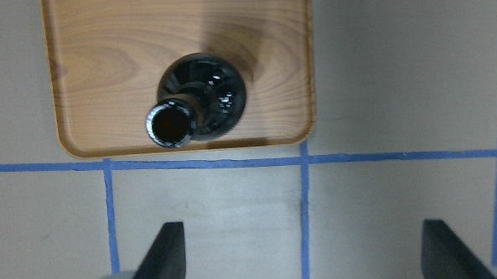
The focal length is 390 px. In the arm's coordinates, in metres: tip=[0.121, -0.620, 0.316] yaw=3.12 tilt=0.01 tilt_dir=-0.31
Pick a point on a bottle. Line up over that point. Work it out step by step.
Bottle: pixel (202, 89)
Where the gripper would land: (283, 111)
Offset right in the image ≈ -0.075 m
Offset up in the image ≈ 0.040 m
Image right, in the arm's axes = (cos(yaw), sin(yaw)) = (cos(3.12), sin(3.12)) = (-1.000, 0.022)
Image up, in the arm's axes = (-sin(yaw), cos(yaw)) = (-0.022, -1.000)
Move = offset right × image right + offset up × image up = -0.075 × (-1.000, 0.022) + 0.040 × (-0.022, -1.000) = (0.074, -0.042) m
New position = tip + move = (0.121, -0.620) + (0.074, -0.042) = (0.195, -0.662) m
Distance to move = √(0.074² + (-0.042)²) = 0.085 m
Lined up to begin with (within 0.02 m)? 0.085 ≥ 0.02, so no
